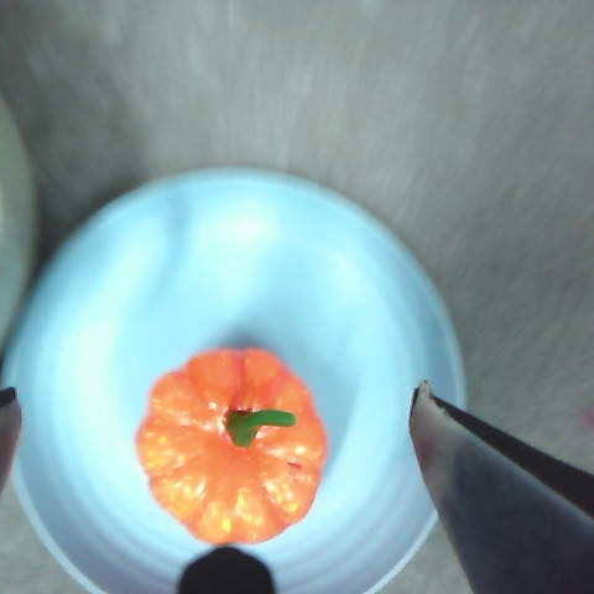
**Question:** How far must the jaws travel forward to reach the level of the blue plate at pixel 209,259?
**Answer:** Approx. 6.0 in.

